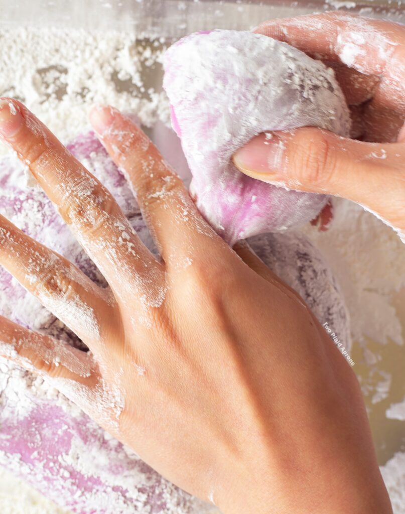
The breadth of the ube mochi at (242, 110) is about seven centimetres.
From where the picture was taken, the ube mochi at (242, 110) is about twenty-four centimetres away.
